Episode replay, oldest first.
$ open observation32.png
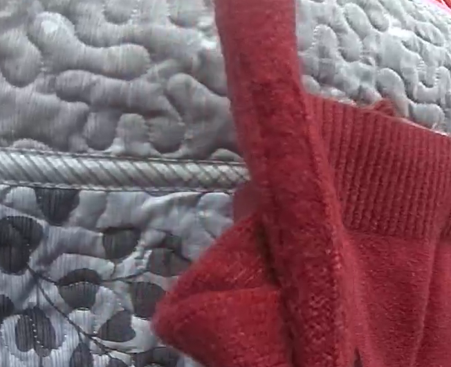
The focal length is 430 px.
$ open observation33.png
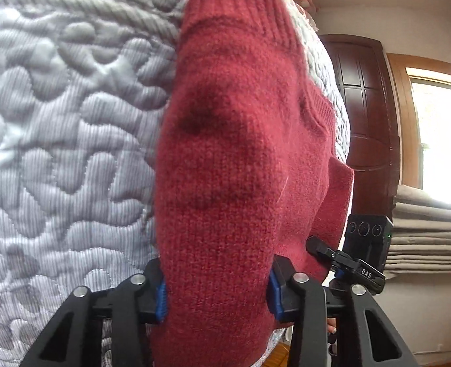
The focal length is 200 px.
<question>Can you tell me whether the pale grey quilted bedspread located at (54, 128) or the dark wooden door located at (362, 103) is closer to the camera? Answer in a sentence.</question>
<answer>Comparing the pale grey quilted bedspread located at (54, 128) with the dark wooden door located at (362, 103), the nearer to the camera is the pale grey quilted bedspread.</answer>
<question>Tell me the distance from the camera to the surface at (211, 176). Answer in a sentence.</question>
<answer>The picture puts the surface at (211, 176) at a depth of 74mm.</answer>
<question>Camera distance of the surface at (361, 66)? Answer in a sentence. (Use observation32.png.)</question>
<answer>The camera sees the surface at (361, 66) at a depth of 246mm.</answer>
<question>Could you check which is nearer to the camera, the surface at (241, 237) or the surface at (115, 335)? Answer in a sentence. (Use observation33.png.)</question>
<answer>For the surface at (241, 237) versus the surface at (115, 335), closer to the camera is the surface at (115, 335).</answer>
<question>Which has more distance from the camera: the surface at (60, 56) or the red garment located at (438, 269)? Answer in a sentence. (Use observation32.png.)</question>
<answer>Of the red garment located at (438, 269) and the surface at (60, 56), the camera is farther from the red garment located at (438, 269).</answer>
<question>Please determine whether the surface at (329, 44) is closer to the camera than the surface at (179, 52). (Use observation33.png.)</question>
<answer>no</answer>
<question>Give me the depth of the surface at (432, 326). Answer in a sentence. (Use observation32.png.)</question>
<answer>The depth of the surface at (432, 326) is 272mm.</answer>
